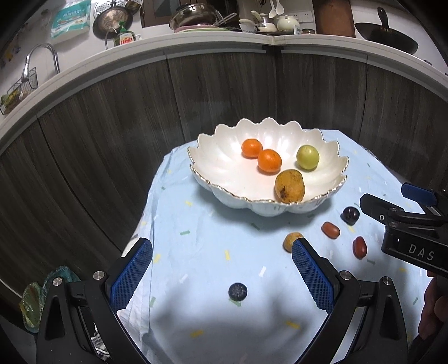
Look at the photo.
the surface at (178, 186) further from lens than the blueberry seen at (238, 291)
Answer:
Yes
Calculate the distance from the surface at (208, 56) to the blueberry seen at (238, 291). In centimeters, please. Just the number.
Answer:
57.8
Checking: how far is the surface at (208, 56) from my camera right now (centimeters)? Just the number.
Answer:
41.2
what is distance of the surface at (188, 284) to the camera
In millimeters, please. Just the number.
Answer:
181
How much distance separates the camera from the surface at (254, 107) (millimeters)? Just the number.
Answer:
610
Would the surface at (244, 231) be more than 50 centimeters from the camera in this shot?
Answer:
No
